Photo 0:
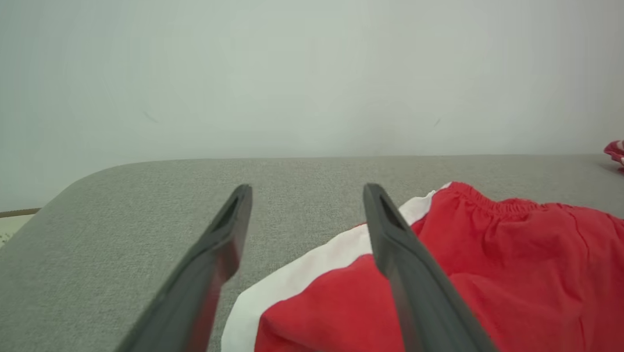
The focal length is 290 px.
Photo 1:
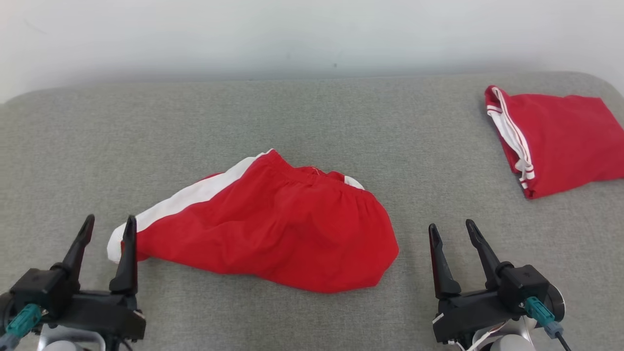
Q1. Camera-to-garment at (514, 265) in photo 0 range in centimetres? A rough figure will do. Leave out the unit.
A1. 20

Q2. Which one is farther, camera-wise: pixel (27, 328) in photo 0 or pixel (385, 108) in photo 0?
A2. pixel (385, 108) in photo 0

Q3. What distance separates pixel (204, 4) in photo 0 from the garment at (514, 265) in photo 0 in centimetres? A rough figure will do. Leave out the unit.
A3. 52

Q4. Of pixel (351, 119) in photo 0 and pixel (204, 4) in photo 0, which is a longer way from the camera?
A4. pixel (351, 119) in photo 0

